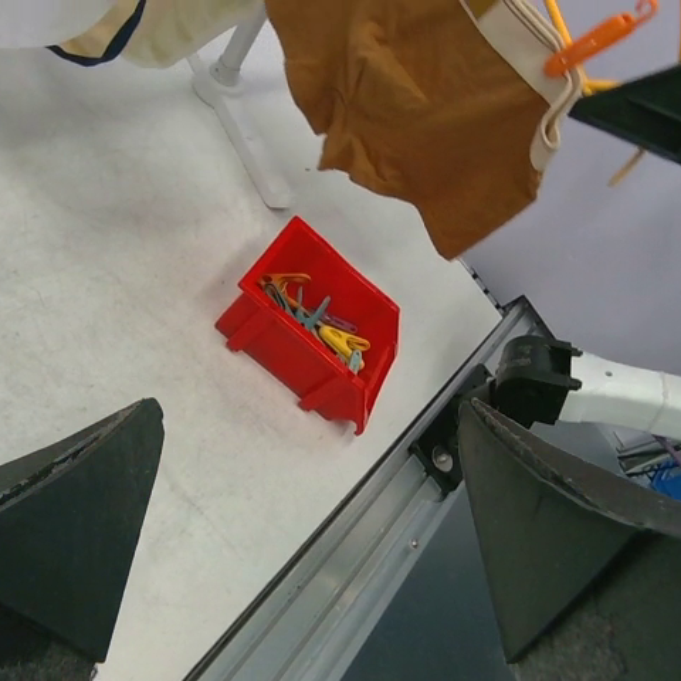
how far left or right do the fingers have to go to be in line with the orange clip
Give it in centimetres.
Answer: right by 18.5
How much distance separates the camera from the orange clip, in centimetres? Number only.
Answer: 35.2
